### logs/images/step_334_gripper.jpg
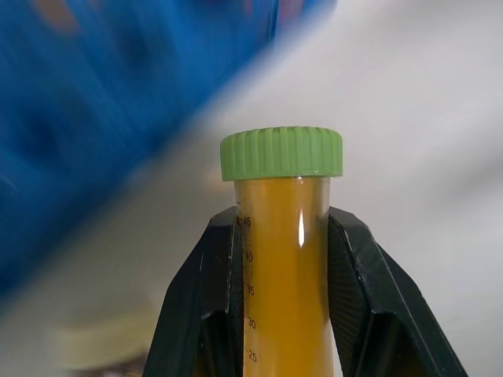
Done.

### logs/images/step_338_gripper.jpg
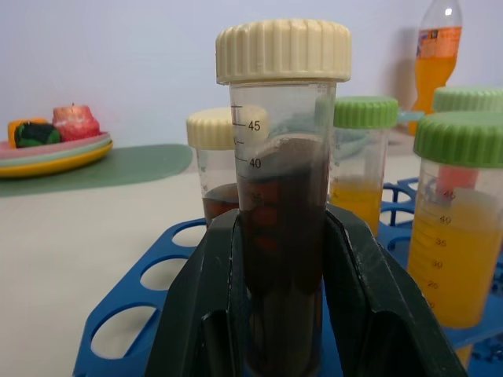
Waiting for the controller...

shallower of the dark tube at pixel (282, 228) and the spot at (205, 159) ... the dark tube at pixel (282, 228)
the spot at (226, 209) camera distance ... 5.9 inches
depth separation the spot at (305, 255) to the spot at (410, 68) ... 20.8 inches
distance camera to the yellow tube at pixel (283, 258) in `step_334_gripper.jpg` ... 3.2 inches
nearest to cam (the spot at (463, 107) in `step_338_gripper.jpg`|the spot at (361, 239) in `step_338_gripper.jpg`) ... the spot at (361, 239) in `step_338_gripper.jpg`
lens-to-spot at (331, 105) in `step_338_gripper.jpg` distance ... 3.1 inches
